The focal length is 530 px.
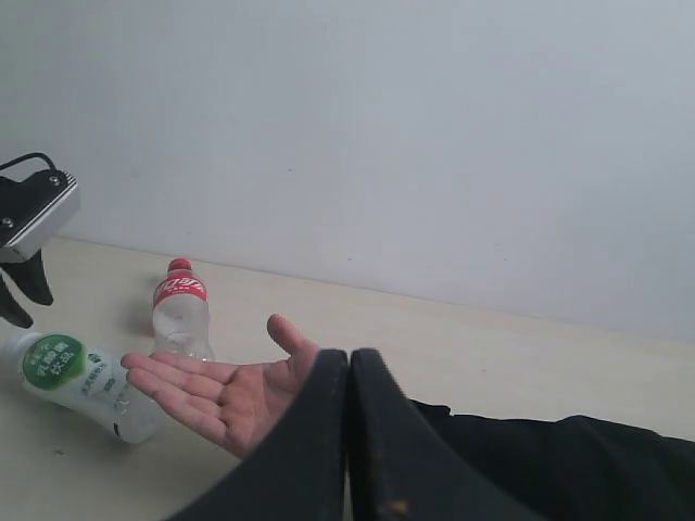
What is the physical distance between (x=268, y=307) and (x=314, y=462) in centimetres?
66.5

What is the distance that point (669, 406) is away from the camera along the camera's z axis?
61.3 cm

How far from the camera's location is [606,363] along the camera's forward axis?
2.241 ft

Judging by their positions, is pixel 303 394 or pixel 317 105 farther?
pixel 317 105

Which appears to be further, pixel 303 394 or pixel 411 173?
pixel 411 173

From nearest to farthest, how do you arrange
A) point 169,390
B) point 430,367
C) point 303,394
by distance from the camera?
point 303,394 < point 169,390 < point 430,367

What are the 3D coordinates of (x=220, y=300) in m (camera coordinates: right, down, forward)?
(-0.172, 0.085, 0.737)

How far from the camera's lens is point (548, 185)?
0.69 metres

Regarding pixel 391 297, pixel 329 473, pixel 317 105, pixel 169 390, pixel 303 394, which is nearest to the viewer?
pixel 329 473

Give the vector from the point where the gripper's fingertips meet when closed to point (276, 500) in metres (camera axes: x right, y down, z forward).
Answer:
(-0.010, -0.003, -0.057)

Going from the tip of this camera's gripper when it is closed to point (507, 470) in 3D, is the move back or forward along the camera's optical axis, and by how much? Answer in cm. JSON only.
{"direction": "forward", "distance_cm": 22.1}

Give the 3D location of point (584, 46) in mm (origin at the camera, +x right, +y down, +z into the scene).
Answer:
(275, -221, 621)

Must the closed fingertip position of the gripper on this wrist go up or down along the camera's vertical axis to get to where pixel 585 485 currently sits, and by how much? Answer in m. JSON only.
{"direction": "down", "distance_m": 0.111}

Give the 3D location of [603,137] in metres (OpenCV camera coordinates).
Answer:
(0.314, -0.124, 0.658)

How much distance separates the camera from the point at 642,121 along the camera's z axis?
643 mm

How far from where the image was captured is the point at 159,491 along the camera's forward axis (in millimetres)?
444

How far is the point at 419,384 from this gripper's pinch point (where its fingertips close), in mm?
508

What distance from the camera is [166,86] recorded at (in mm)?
738

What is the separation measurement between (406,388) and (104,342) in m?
0.35

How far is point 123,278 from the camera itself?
766 mm

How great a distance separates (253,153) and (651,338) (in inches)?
24.13

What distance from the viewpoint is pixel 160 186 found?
80.6 cm

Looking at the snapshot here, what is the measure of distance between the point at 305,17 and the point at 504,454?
543 mm

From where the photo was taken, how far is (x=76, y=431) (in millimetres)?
495

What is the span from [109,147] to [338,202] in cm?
34.9

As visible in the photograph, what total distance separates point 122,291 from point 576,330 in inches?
24.74

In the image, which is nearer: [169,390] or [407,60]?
[169,390]
